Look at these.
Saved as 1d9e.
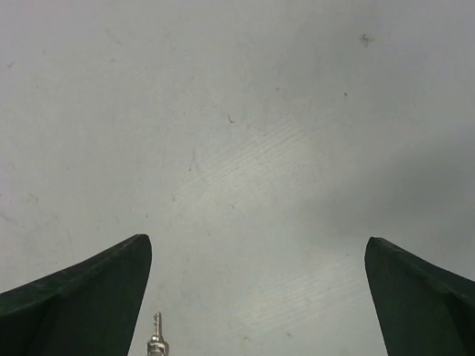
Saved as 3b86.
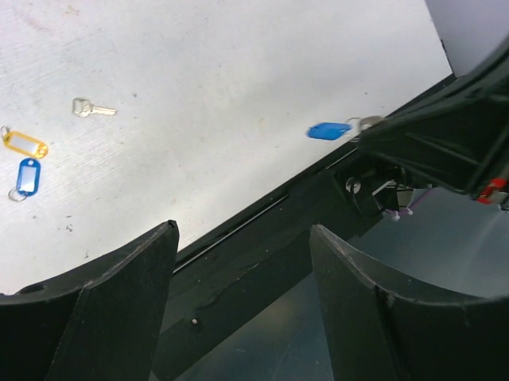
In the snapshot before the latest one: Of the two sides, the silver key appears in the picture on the left.
